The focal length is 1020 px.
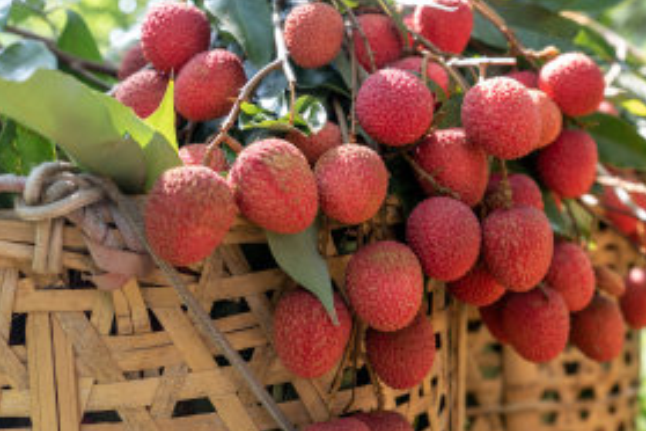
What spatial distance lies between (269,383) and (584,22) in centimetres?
34

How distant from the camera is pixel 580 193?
1.81ft

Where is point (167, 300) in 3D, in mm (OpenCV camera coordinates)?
(-63, 34, 433)

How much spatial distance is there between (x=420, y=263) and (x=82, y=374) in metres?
0.15

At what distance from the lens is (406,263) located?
437mm

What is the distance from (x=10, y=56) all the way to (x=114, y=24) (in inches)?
45.3

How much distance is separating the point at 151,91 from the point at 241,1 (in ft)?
0.20

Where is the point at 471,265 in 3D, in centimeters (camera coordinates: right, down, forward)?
(7, 2, 46)

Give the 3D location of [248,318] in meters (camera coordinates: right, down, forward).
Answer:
(-0.03, 0.04, 0.44)

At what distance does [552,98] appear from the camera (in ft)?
1.75

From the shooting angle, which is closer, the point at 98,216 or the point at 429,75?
the point at 98,216

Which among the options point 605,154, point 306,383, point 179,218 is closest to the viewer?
point 179,218

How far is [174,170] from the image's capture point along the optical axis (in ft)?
1.28

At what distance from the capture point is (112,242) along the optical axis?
0.41 meters

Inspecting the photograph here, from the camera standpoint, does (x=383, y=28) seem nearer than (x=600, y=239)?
Yes

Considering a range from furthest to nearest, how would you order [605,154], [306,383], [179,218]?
1. [605,154]
2. [306,383]
3. [179,218]

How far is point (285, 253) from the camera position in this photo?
421 millimetres

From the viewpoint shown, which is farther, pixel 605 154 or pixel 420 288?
pixel 605 154

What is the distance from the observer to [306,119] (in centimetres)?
46

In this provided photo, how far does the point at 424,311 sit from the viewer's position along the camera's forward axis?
0.50 m

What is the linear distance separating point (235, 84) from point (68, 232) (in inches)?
4.3

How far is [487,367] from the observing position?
0.78 m

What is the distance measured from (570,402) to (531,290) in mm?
296
